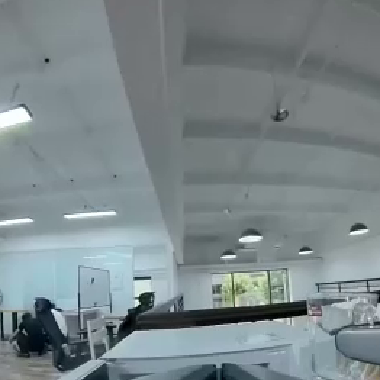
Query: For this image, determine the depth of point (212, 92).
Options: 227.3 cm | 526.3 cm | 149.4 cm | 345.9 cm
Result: 345.9 cm
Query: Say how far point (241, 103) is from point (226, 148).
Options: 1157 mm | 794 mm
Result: 1157 mm
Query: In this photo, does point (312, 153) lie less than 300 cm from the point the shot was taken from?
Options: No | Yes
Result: No
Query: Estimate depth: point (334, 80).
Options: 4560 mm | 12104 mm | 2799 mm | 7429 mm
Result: 2799 mm
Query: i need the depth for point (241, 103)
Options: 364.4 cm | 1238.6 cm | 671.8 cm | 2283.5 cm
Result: 364.4 cm
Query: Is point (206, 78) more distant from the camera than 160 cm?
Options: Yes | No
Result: Yes
